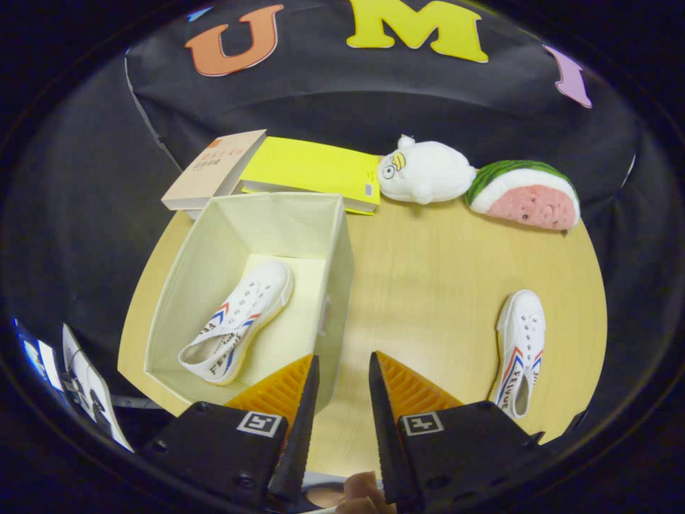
Need to know the nearer one: the yellow book at pixel (312, 171) or the open cream fabric storage box at pixel (208, 246). Tell me briefly.
Closer: the open cream fabric storage box

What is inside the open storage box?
A white shoe with red and blue stripes is inside the box.

I need to know if the white plush toy at pixel (424, 171) is closer than 20 cm to the camera. Answer yes or no.
no

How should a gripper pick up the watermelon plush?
Close gently around its soft body and lift it without squeezing hard.

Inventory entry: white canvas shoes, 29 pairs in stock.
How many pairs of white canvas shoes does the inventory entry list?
The entry lists 29 pairs of white canvas shoes.

Give the depth of the spot at pixel (270, 249) relative to the camera. Answer in a sentence.
The depth is 38.1 cm.

I'm trying to figure out if the tan book at pixel (213, 171) or the watermelon-slice plush at pixel (526, 195) is closer to the camera. Which? Answer in a sentence.
The watermelon-slice plush is closer to the camera.

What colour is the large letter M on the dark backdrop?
Yellow

